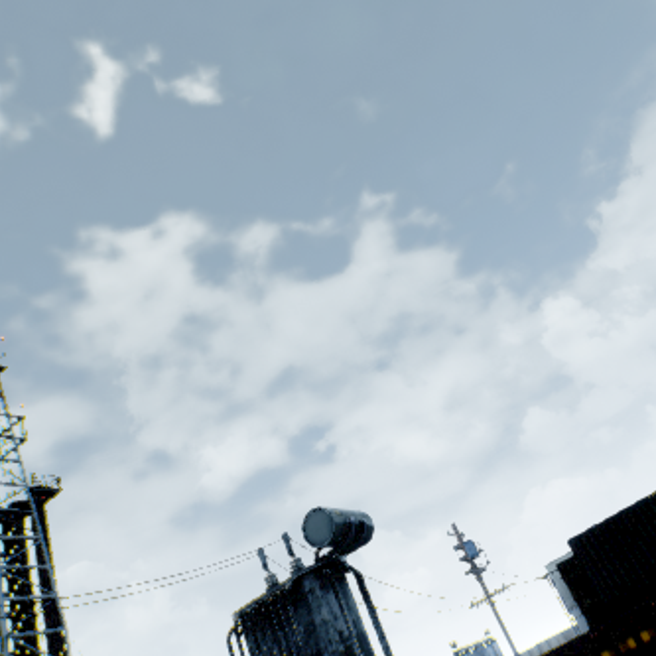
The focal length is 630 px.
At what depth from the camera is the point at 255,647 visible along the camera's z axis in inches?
542

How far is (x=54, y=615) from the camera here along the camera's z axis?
41.8 m

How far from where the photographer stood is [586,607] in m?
29.9

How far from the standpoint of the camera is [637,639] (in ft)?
40.9

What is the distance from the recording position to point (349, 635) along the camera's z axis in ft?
41.4

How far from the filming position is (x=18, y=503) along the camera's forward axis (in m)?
46.1

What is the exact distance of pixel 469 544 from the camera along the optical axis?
3133 centimetres

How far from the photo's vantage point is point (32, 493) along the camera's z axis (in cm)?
4561
